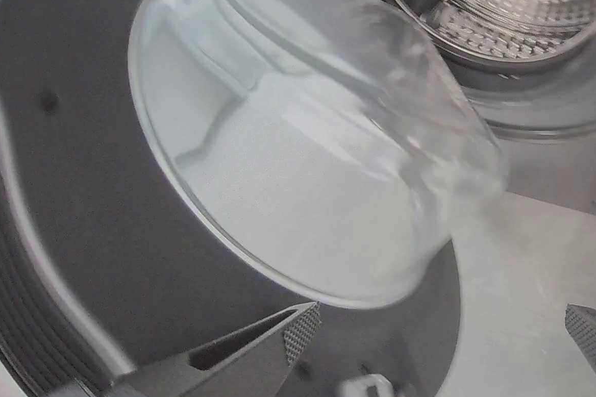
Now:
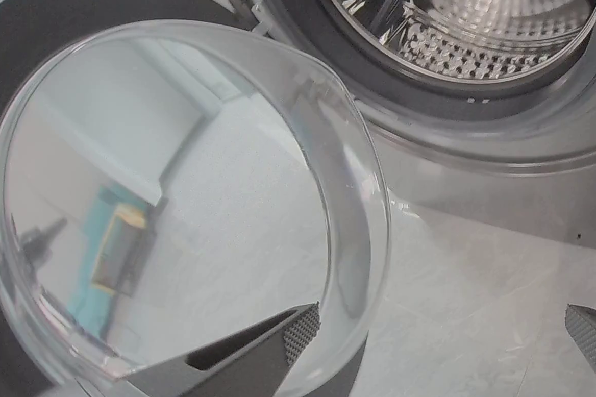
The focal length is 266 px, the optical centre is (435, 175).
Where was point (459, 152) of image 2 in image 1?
[491, 121]
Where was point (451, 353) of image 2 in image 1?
[474, 308]
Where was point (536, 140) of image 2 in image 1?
[556, 110]
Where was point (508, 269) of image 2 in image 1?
[529, 234]
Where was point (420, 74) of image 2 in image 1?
[458, 53]
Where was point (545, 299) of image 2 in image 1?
[562, 262]
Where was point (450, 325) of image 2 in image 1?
[474, 283]
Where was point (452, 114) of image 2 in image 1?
[486, 87]
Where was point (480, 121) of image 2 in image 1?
[510, 93]
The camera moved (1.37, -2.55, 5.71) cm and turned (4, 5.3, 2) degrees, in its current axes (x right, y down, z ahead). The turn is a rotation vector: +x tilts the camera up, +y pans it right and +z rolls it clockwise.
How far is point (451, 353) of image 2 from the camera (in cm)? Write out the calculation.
Match in image 1: (474, 308)
Lens distortion: too large to triangulate
Depth ≈ 44.6 cm
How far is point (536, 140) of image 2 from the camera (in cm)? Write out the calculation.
Match in image 1: (556, 110)
Lens distortion: too large to triangulate
Depth ≈ 25.7 cm
